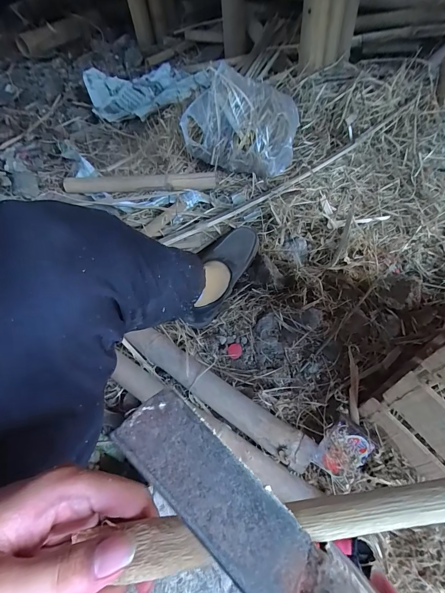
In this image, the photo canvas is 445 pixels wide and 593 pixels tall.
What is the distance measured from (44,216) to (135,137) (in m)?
0.96

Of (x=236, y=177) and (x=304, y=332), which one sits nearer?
(x=304, y=332)

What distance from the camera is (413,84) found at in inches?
35.38

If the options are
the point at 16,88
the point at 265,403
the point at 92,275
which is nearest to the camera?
the point at 92,275

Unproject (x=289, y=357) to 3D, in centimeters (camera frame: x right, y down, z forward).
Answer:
(13.6, 12.5, 63.5)

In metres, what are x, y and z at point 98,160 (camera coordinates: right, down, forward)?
(-0.413, -0.455, 1.042)

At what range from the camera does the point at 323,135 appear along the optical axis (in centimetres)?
91.4

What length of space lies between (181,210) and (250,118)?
289mm

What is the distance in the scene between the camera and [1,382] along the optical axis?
0.21 m

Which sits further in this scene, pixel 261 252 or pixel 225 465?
pixel 261 252

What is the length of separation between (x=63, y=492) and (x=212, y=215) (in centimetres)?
69.3

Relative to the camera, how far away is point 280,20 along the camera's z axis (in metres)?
1.32

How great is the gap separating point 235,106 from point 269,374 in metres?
0.64

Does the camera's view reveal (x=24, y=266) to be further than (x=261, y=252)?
No

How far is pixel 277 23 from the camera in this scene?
1.31 metres

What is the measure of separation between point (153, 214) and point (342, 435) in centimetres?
66.3

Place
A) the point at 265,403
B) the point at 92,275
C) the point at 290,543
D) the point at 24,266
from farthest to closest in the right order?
the point at 265,403 → the point at 92,275 → the point at 24,266 → the point at 290,543

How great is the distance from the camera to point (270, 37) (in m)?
1.31

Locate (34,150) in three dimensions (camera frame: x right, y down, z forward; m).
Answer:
(-0.631, -0.490, 1.045)

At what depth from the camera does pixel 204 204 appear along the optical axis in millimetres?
834

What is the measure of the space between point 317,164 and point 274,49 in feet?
2.44

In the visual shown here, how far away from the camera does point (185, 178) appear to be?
2.809ft

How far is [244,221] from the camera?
79.4cm
